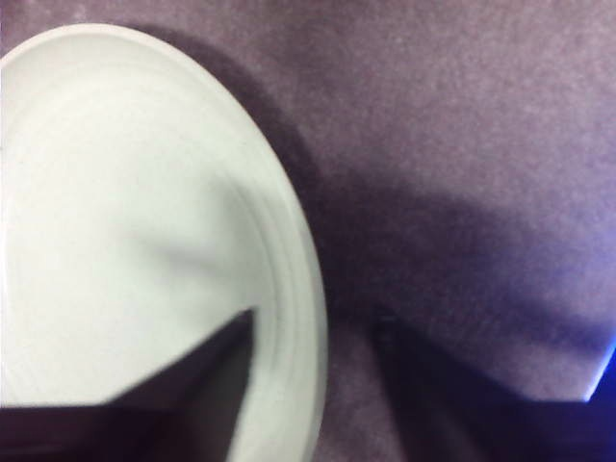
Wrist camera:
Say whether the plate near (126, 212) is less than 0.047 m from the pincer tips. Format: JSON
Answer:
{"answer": false}
